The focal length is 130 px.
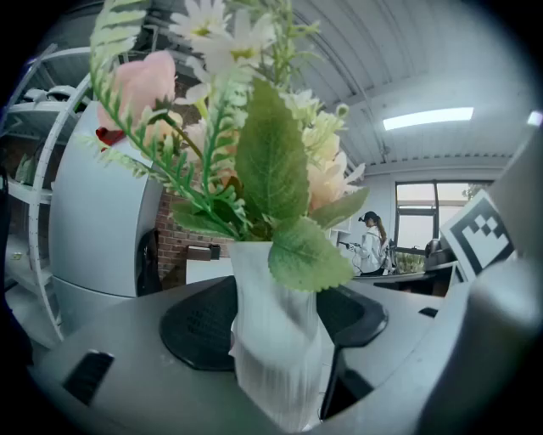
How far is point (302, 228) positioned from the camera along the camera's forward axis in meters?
0.061

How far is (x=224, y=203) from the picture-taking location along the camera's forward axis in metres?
0.074

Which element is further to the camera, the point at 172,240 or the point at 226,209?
the point at 172,240

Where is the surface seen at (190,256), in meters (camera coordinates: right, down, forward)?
(-0.680, 0.326, 0.925)

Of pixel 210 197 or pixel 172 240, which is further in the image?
pixel 172 240

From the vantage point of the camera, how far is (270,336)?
0.214ft

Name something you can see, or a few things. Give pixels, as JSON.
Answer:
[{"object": "white ribbed vase", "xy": [276, 340]}]

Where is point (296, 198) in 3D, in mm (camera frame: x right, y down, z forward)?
(12, -9, 63)

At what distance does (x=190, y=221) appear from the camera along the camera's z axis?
74mm

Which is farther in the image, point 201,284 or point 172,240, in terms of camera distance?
point 172,240

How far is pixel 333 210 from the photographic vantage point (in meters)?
0.081

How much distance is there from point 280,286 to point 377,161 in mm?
3470

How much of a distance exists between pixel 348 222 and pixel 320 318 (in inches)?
74.92

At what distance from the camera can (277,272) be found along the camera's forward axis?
63mm

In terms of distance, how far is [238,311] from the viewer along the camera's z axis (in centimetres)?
7.6

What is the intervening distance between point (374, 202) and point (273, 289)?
3.144 metres

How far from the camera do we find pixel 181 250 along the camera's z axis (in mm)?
984

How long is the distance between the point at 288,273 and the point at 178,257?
1.282 m
